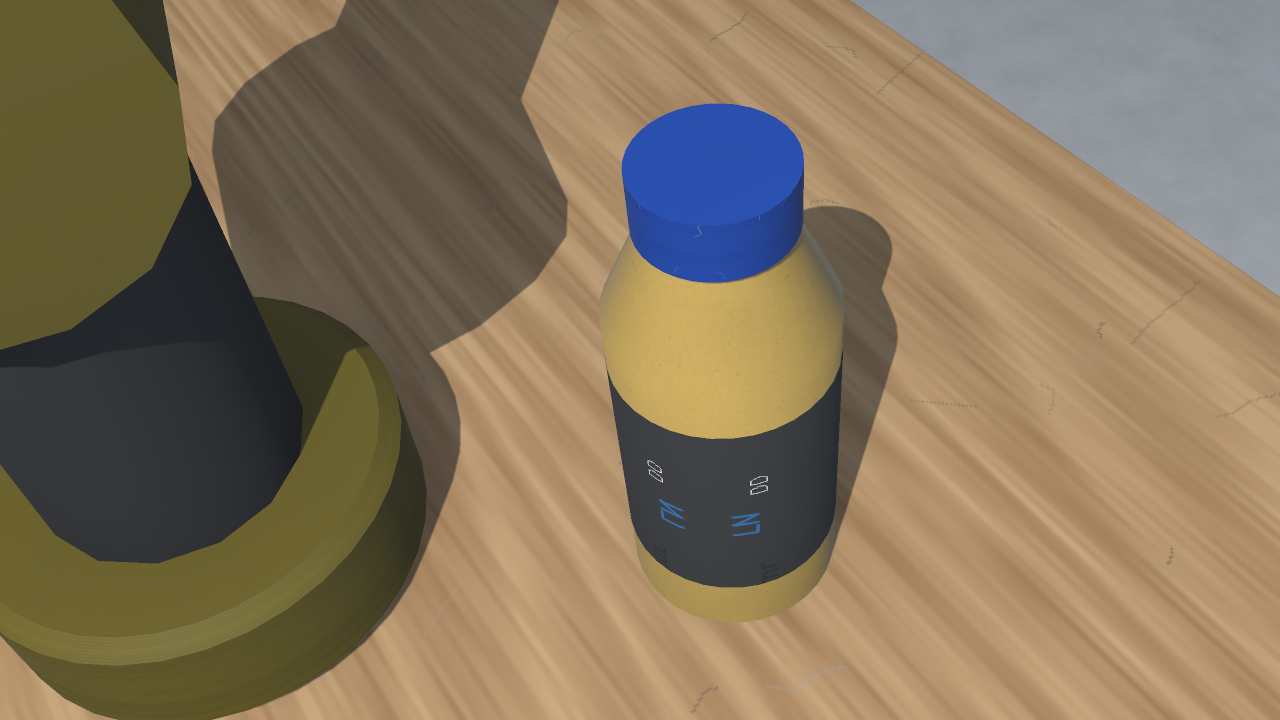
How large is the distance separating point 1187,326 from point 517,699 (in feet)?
0.62

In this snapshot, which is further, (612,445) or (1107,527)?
(612,445)

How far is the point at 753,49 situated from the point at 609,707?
22.5 cm

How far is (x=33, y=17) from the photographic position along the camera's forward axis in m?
0.17

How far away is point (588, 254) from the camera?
14.41 inches

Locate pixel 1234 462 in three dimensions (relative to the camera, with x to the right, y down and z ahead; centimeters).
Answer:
(13.7, 2.4, 30.4)

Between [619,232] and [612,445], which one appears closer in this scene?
[612,445]

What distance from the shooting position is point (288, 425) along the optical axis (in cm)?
27.8

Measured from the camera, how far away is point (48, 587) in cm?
26.8

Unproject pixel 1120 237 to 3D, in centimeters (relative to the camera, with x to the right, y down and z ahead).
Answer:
(12.8, -3.3, 35.3)

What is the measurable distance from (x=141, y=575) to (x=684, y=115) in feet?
0.47

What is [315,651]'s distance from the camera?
11.00 inches

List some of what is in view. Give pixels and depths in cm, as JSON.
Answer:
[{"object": "bottle", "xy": [724, 364], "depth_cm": 22.6}]

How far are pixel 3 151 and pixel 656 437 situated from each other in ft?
0.39

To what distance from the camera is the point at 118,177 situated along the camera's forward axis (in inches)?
7.39

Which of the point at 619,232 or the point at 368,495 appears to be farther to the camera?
the point at 619,232

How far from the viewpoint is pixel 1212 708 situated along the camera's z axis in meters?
0.27

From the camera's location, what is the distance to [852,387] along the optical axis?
1.076ft
